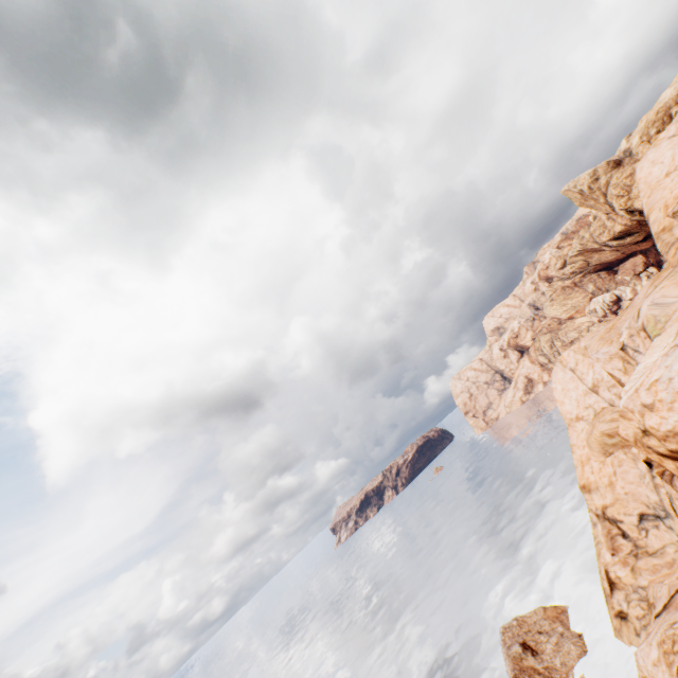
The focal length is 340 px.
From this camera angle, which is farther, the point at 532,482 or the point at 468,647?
the point at 532,482

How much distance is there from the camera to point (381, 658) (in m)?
57.2

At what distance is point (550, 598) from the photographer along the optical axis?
3956 centimetres

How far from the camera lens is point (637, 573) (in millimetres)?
29172

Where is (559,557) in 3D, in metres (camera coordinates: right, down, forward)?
(28.79, 28.51, 44.19)

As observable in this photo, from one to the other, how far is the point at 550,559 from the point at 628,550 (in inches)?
680

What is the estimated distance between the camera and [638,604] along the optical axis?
28.3 metres

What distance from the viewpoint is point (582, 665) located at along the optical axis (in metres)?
30.0

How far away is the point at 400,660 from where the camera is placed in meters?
52.3

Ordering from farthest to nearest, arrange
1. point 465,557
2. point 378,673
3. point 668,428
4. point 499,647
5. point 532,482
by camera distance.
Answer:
point 532,482
point 465,557
point 378,673
point 499,647
point 668,428

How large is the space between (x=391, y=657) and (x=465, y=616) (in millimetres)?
16280

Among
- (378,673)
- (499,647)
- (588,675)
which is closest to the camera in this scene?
(588,675)

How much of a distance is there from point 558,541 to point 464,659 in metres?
19.6

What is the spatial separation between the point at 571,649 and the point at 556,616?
180 inches

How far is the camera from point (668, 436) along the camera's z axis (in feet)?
41.9

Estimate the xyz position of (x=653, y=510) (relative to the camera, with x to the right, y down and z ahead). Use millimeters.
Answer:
(27478, 14967, 29656)

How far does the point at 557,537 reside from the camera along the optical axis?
48.1 m

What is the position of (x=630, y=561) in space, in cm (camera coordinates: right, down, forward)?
(2603, 1989, 3023)

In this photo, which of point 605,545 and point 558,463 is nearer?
point 605,545

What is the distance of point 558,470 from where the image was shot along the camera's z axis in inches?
2574

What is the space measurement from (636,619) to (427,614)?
3902 centimetres

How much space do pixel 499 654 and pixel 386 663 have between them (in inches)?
1012

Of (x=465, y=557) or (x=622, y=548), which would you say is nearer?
(x=622, y=548)
